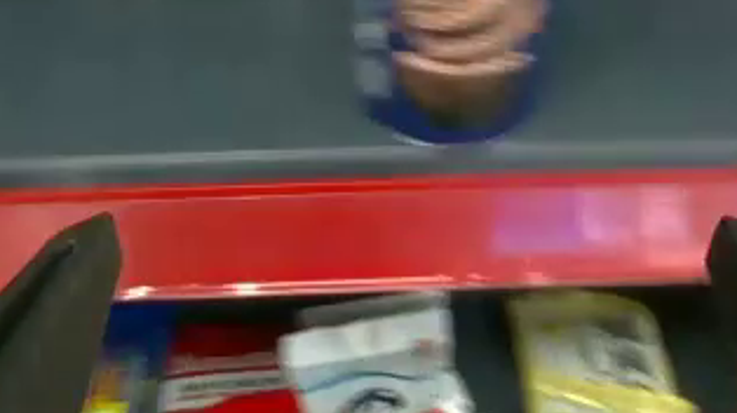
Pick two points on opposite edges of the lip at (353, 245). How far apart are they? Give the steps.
Actual size ~ 3.8 cm
Endpoints: (352, 181), (355, 289)
Size in the image = sqrt((355 - 352)**2 + (289 - 181)**2) = 108 px
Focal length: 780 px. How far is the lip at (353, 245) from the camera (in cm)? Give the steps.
Depth = focal length * actual size / size in the image = 780 * 3.8 / 108 = 27.4 cm
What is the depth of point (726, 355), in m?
0.709
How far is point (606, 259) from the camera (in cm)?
27.6
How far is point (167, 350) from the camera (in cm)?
70.3
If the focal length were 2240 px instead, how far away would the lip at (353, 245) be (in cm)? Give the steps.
Depth = focal length * actual size / size in the image = 2240 * 3.8 / 108 = 78.8 cm
